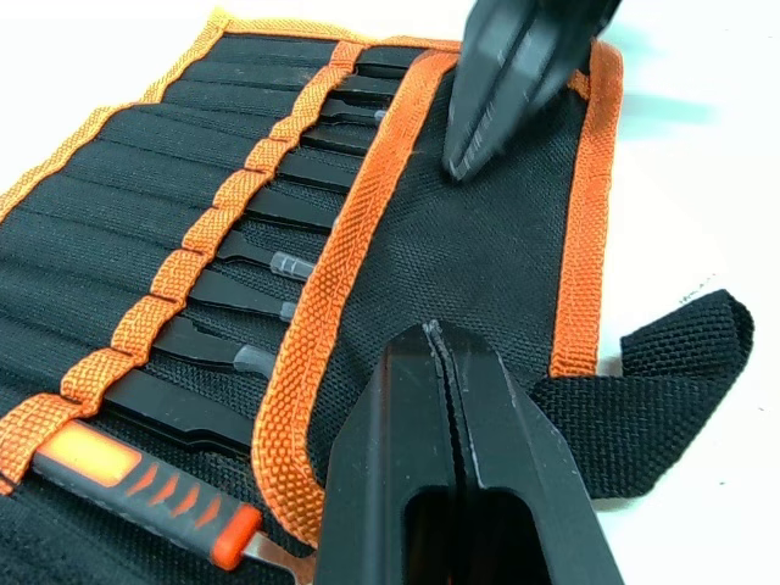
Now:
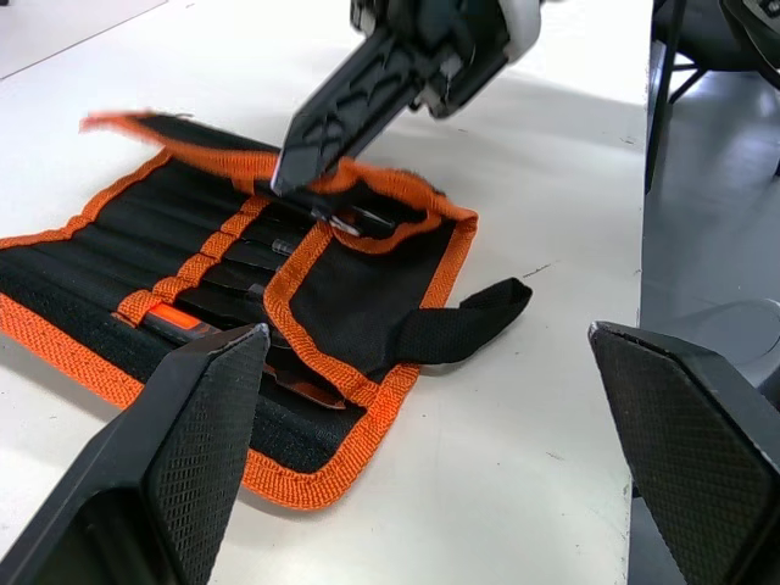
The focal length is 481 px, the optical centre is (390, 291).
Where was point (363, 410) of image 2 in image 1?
out of view
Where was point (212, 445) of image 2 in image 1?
on the gripper
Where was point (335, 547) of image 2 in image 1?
out of view
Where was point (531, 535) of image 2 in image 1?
out of view
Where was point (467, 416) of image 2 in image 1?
out of view
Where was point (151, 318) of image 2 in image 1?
[46, 465]
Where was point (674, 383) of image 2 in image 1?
on the gripper
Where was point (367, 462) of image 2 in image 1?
out of view
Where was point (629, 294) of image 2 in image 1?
out of view
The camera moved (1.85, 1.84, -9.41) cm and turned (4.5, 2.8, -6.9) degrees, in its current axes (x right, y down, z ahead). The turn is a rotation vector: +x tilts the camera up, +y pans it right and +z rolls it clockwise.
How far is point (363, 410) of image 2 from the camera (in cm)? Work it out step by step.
Same point in image 1: out of view, so can't triangulate
Depth by eye: about 15.8 cm
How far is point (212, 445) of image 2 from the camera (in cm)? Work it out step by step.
Same point in image 1: it moves with the camera, so can't triangulate
Depth by eye: about 7.2 cm
